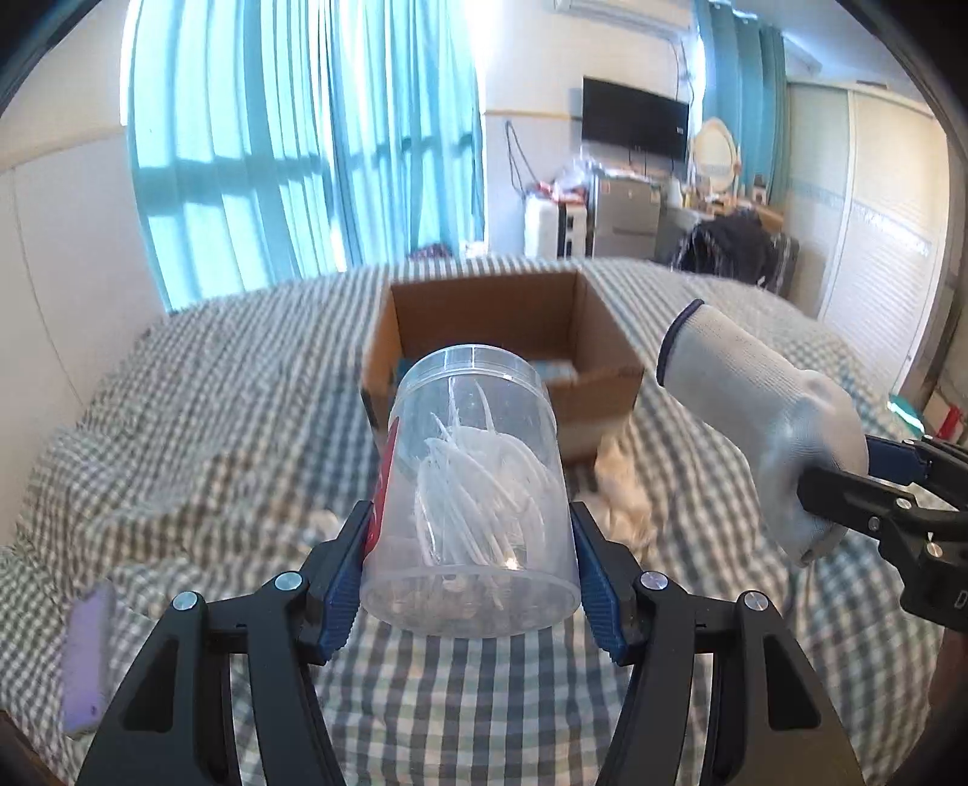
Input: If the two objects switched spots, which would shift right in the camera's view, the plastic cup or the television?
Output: the plastic cup
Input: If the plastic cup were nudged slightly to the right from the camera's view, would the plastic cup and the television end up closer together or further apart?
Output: closer together
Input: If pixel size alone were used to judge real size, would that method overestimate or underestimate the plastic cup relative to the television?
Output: overestimate
